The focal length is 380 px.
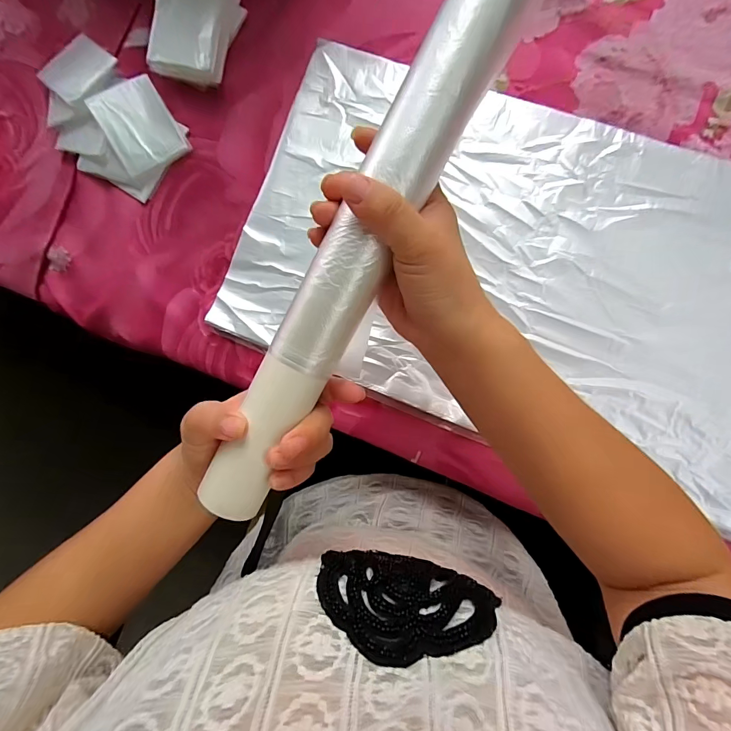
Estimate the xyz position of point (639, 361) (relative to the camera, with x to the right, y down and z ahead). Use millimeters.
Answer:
(234, -4, 324)

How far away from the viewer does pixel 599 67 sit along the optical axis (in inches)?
13.24

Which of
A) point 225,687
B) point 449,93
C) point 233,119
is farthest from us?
point 233,119

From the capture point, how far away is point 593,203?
13.07 inches

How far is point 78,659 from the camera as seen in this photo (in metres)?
0.226

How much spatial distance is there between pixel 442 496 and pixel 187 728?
0.288 meters

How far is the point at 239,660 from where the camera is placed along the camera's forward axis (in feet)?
0.572

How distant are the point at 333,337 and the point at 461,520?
10.16 inches

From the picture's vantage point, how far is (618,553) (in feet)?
0.719

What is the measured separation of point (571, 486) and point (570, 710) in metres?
0.104

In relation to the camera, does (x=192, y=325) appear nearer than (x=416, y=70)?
No

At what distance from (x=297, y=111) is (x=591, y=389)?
37.3 centimetres

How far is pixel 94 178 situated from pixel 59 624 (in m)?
0.391

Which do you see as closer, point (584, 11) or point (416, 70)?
point (416, 70)

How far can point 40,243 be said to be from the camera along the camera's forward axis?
1.282 ft

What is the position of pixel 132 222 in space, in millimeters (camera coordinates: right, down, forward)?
(-236, -145, 383)

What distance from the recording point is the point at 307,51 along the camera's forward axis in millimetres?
360

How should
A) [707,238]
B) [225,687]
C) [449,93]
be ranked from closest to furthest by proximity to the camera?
[225,687], [449,93], [707,238]

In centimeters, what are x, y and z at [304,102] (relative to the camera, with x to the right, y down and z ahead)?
(-5.9, -25.1, 36.0)

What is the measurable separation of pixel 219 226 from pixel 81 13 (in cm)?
26.7

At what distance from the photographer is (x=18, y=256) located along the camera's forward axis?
0.397 meters

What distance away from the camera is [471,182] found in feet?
1.125

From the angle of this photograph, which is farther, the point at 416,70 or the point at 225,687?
the point at 416,70
